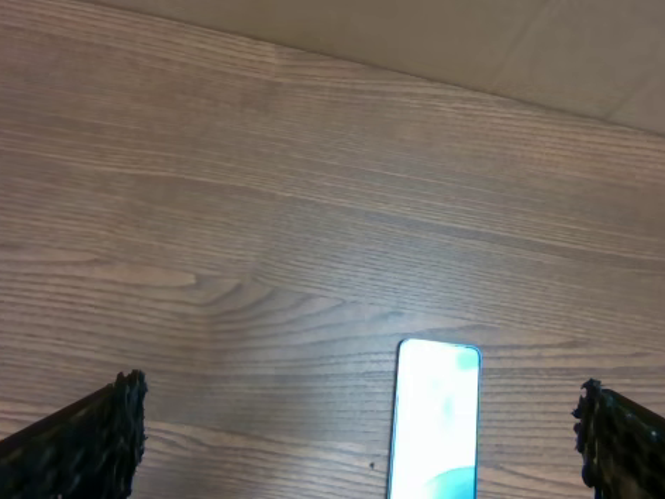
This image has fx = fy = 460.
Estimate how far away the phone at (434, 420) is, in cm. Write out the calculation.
True size ≈ 7.3 cm
Opposite edges: (394, 418), (477, 424)
Size in the image = √((477 - 394)² + (424 - 418)²) = 83 px
Depth = focal length · true size / size in the image = 460 · 7.3 / 83 = 40.5 cm
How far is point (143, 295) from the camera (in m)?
0.388
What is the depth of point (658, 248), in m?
0.486
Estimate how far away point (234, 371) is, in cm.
38.4
